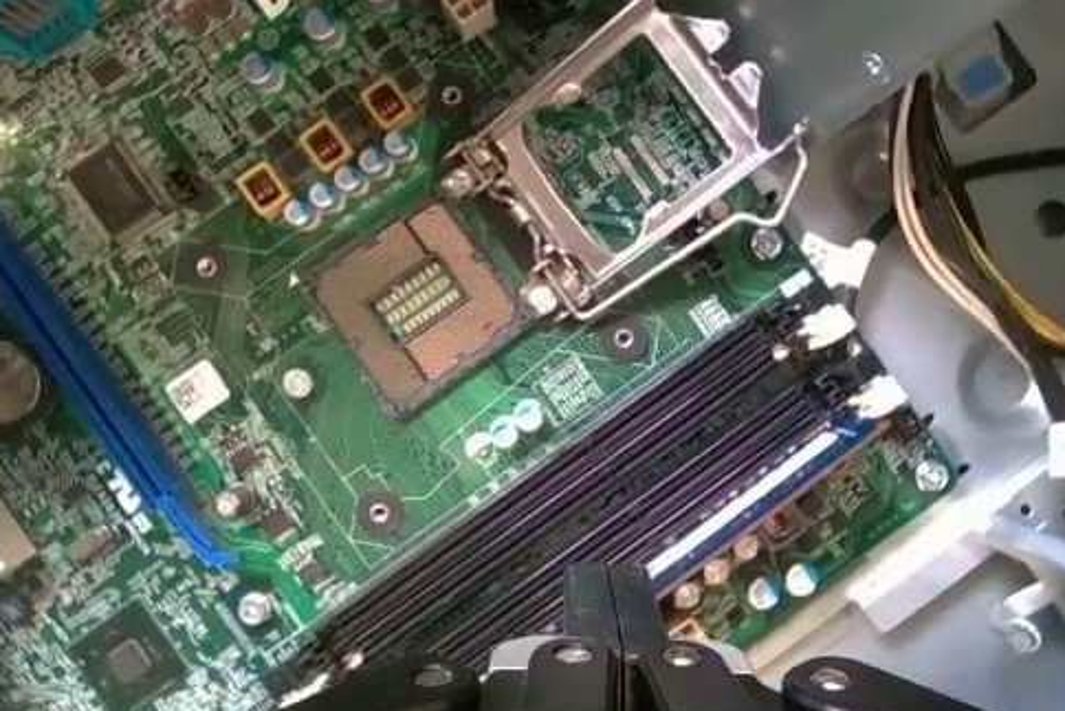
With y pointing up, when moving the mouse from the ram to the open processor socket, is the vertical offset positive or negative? positive
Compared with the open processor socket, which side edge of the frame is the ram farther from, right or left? left
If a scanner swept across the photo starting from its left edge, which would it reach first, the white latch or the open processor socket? the open processor socket
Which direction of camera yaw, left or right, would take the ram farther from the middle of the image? left
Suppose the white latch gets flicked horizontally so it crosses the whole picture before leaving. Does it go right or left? left
